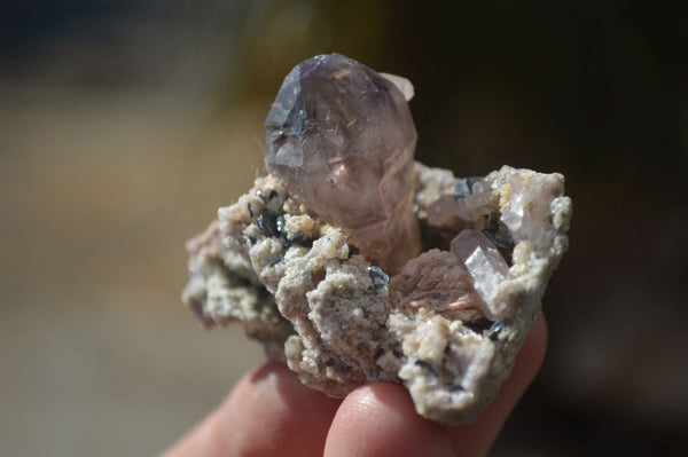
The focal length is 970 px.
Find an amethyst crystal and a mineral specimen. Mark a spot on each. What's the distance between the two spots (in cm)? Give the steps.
Amethyst crystal: at (348, 152), depth ≈ 12.1 cm
Mineral specimen: at (369, 250), depth ≈ 12.7 cm
Gap across the image ≈ 1.3 cm
Depth gap = 12.7 - 12.1 = 0.6 cm
Total distance = √(gap across the image² + depth gap²) = √(1.3² + 0.6²) = 1.4 cm
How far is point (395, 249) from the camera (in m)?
0.131
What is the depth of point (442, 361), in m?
0.110
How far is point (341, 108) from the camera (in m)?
0.120
